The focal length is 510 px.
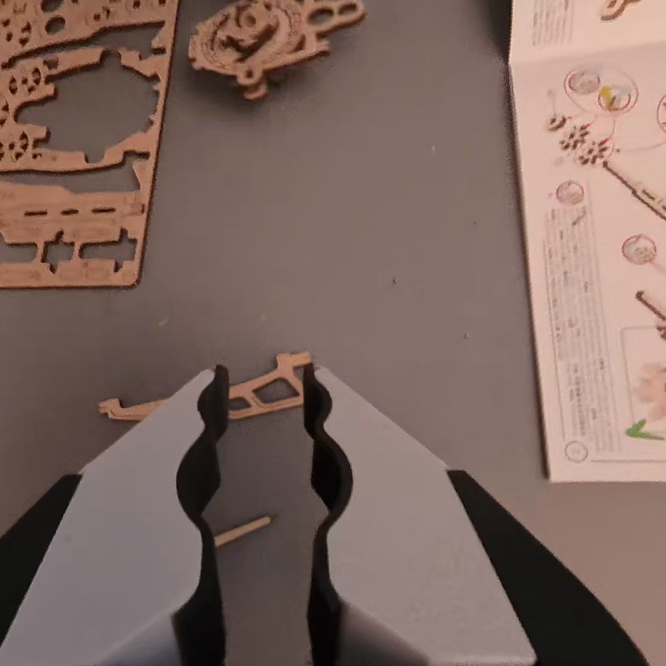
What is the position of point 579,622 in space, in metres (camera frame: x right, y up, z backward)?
(0.033, -0.039, -0.067)

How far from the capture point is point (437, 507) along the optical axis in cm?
8.6

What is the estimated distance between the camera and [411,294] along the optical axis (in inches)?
7.40

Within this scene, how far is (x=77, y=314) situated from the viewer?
195 mm

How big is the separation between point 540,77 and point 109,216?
168 millimetres

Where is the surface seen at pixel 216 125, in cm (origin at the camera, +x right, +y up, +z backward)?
(-4.9, 8.2, -22.1)

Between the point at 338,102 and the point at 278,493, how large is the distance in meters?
0.15

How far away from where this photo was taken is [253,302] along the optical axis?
0.628 ft

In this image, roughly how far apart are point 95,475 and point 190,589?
33mm

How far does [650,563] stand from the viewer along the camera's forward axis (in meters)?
0.15

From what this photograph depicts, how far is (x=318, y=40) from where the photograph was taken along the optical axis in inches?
8.47

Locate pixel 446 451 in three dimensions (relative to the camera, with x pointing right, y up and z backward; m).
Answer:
(0.036, -0.040, -0.167)

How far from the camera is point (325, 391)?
0.392 feet

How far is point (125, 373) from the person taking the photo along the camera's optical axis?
0.607ft

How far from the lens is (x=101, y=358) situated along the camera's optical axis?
0.617 ft
